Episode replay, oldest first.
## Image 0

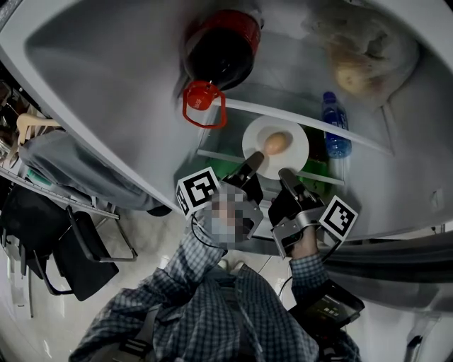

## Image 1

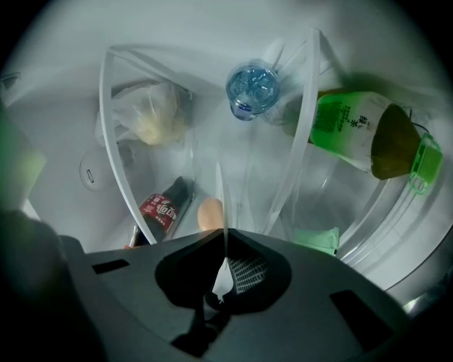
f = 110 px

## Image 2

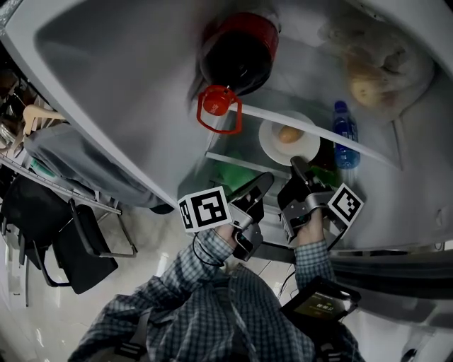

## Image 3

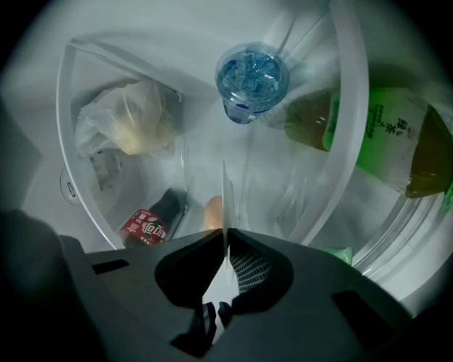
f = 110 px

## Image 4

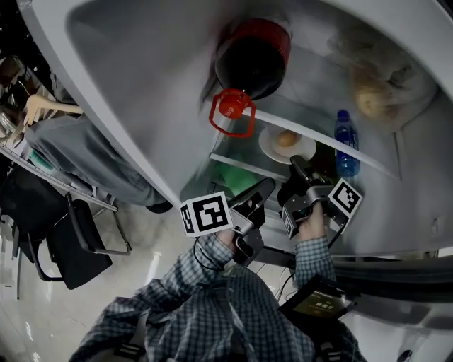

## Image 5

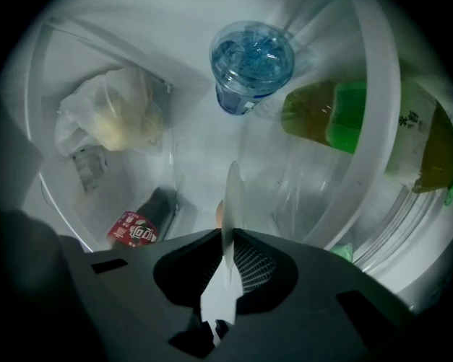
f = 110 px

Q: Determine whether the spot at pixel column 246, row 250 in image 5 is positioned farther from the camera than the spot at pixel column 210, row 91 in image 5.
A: no
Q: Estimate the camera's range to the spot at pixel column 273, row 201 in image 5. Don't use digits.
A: thirty-eight centimetres
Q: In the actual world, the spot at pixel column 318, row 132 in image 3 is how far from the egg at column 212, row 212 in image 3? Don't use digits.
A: eighteen centimetres
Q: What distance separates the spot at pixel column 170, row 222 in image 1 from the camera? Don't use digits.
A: twenty-seven centimetres
